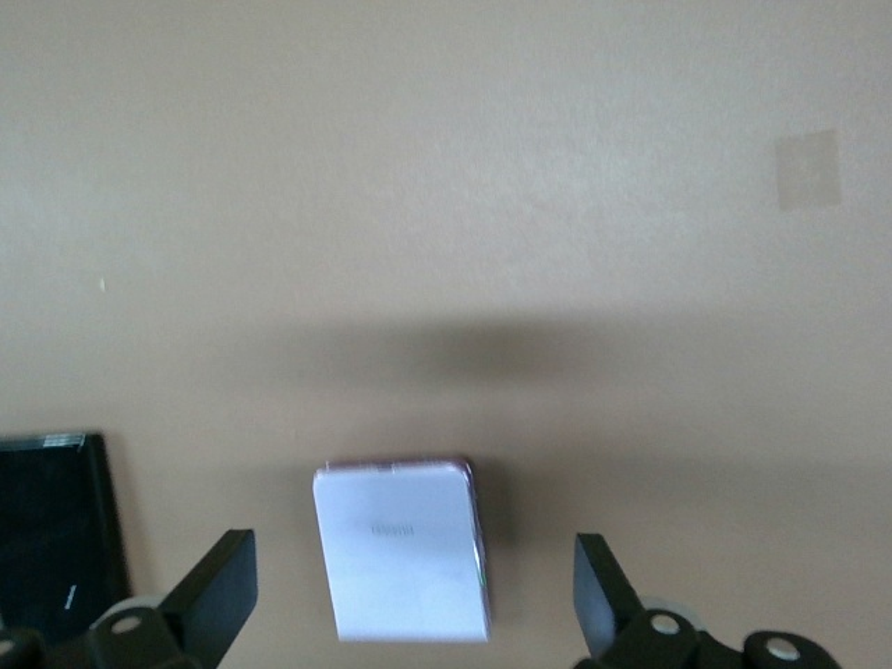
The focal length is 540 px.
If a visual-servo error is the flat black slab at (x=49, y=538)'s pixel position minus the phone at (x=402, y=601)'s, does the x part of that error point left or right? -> left
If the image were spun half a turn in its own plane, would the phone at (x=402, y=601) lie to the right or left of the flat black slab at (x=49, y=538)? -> left
